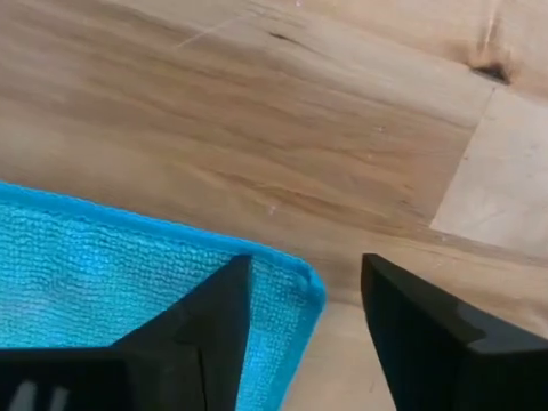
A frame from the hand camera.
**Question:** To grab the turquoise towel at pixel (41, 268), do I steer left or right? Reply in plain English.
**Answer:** Measured against the claw, the turquoise towel at pixel (41, 268) lies left.

